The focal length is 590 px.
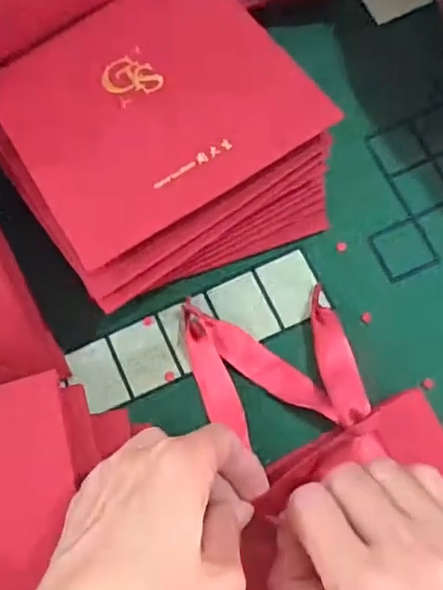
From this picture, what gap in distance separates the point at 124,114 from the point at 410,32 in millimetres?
197

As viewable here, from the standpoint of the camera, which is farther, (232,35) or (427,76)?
(427,76)

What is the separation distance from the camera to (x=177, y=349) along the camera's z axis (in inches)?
13.26

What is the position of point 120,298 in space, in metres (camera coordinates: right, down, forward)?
(-0.050, 0.002, 0.292)

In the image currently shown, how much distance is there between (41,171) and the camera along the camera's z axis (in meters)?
0.296

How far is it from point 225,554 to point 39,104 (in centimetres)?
24.0

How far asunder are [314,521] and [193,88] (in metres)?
0.214

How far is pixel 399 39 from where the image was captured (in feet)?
1.266

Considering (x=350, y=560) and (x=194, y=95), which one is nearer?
(x=350, y=560)

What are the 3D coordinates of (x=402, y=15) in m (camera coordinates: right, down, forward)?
(0.113, -0.174, 0.388)

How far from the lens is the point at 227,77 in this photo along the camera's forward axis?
1.000ft

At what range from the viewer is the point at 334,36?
1.290 feet

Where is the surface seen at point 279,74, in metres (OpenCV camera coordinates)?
(0.028, -0.108, 0.299)

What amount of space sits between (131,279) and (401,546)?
0.165 m

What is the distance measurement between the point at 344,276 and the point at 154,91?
5.73 inches

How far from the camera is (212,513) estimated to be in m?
0.254

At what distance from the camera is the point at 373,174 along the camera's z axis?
361 millimetres

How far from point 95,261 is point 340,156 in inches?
6.69

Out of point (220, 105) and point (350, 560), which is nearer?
point (350, 560)

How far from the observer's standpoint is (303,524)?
23.7 cm

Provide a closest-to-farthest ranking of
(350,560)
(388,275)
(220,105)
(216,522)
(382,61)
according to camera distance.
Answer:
(350,560) → (216,522) → (220,105) → (388,275) → (382,61)

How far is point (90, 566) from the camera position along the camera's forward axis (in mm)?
197

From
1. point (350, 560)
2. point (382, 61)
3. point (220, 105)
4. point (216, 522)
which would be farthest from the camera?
point (382, 61)
